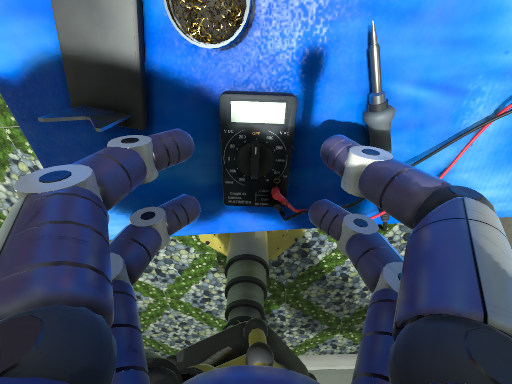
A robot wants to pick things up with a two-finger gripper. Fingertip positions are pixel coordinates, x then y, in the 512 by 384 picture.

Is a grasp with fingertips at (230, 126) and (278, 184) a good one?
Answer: No

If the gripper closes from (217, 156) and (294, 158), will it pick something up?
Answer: Yes

